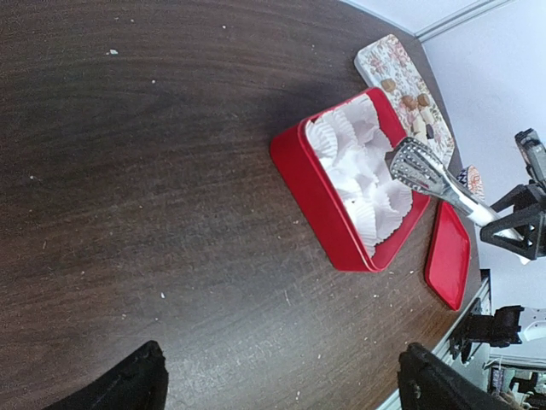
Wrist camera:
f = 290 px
Give me the depth of the red box at pixel x=302, y=171. Measure in centimetres. Return JSON.
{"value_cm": 28.4}

What left/right and up/down correction puts the red box at pixel x=302, y=171 dead ahead of the jaws in centimetres? Return JSON. Use signs: + is left and down.
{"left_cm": -1.9, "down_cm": -0.8}

